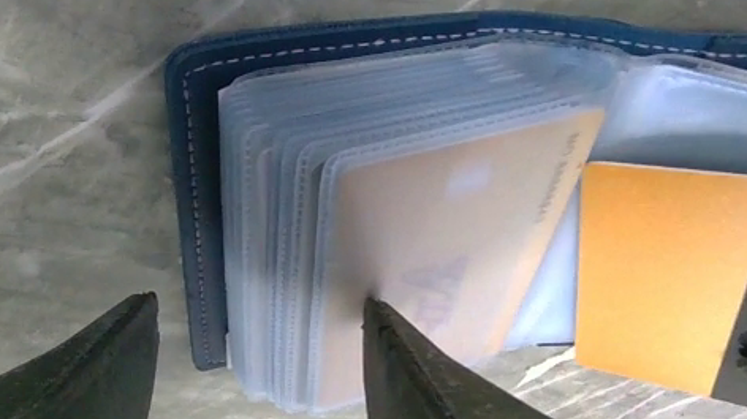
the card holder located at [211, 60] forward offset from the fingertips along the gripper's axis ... 1.7 centimeters
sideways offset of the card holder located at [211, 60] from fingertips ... 0.7 centimeters left
